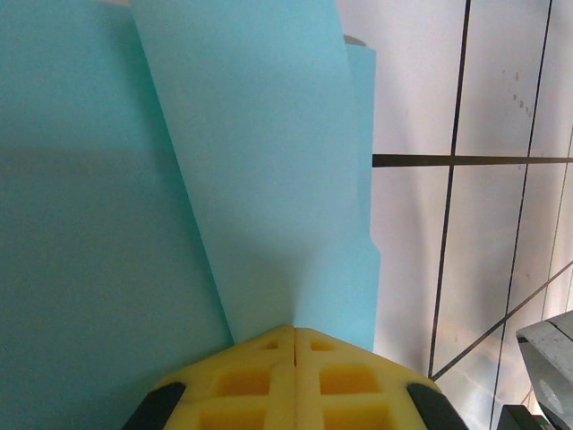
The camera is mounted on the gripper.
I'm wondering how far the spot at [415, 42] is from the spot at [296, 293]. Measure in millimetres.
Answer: Roughly 88 mm.
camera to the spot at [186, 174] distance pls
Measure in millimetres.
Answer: Its depth is about 68 mm.
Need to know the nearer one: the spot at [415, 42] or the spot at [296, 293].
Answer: It's the spot at [296, 293].
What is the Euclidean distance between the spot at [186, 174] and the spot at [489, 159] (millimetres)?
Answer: Roughly 154 mm in a straight line.
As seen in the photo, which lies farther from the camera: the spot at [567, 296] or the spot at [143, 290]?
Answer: The spot at [567, 296] is the more distant one.
